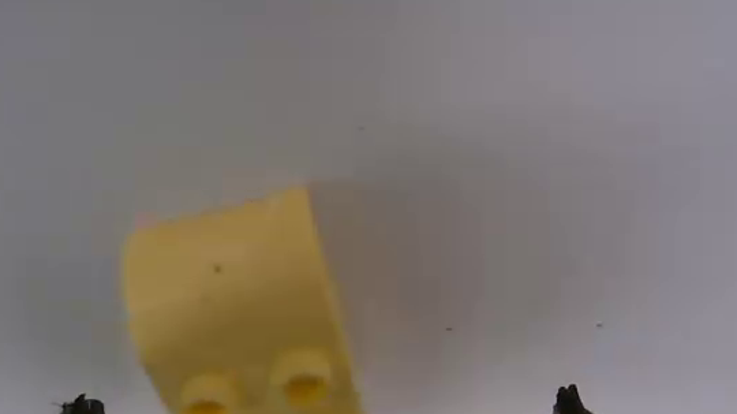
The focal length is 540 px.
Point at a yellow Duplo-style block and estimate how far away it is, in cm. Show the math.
Location: (235, 302)
Edge pixels: (146, 374), (341, 323)
Size in pixels = sqrt((341 - 146)^2 + (374 - 323)^2) = 202 px
Real size ≈ 3.2 cm
Distance from the camera = focal length * real size / size in pixels = 540 * 3.2 / 202 = 8.6 cm
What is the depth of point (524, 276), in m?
0.108
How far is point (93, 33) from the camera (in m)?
0.079
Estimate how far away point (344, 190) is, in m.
0.095
